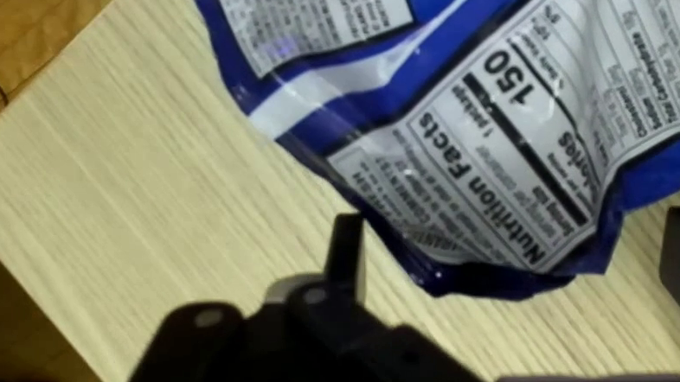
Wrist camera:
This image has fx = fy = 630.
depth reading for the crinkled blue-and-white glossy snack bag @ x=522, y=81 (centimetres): 12.6
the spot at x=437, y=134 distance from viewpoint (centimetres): 12.8
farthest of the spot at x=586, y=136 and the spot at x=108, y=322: spot at x=108, y=322
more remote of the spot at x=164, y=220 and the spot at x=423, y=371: spot at x=164, y=220
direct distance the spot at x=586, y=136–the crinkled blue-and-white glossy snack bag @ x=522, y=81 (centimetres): 2.0
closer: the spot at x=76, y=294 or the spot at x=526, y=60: spot at x=526, y=60
